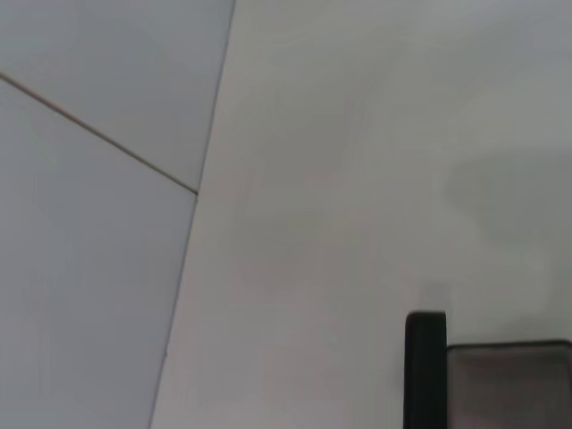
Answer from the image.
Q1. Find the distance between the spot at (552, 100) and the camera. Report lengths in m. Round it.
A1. The spot at (552, 100) sits about 0.32 metres away.

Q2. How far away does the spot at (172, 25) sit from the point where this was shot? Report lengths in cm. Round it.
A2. It's roughly 49 centimetres from the lens.

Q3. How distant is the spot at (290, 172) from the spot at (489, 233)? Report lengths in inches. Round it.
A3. Just about 7 inches.

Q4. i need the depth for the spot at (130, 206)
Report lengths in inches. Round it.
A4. I'd estimate 16 inches.

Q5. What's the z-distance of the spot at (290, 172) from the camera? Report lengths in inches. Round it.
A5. Roughly 17 inches from the viewpoint.

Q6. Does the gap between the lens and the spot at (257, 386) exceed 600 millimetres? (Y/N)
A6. N

